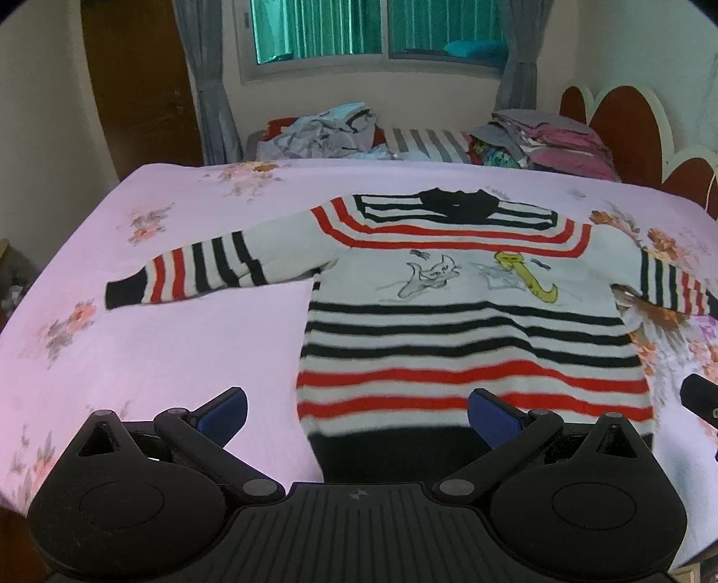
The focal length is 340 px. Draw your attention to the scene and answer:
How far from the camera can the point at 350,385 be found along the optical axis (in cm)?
33.8

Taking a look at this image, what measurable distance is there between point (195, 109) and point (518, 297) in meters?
2.199

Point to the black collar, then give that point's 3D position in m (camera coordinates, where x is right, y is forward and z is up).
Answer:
(458,204), at (0.181, 0.587, 0.201)

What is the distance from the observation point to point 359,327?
395mm

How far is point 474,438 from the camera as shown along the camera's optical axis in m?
0.291

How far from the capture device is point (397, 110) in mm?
1793

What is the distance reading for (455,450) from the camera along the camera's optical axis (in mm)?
285

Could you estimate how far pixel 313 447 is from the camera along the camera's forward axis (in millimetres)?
294

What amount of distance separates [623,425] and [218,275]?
19.15 inches

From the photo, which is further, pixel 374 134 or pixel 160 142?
pixel 160 142

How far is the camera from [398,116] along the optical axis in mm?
1817

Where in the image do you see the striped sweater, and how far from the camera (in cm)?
(471,323), 38.3 cm

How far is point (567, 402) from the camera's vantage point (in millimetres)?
299

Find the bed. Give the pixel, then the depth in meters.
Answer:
(171,350), 0.373 meters

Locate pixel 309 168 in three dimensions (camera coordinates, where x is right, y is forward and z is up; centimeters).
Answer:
(-11.9, 72.1, 33.3)

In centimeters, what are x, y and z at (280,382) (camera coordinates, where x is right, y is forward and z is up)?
(-8.6, 34.6, -7.5)

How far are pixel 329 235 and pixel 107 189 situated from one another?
2.564 metres

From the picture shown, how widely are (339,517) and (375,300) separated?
1.239 ft

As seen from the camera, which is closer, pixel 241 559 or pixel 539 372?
pixel 241 559

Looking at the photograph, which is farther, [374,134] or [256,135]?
[256,135]
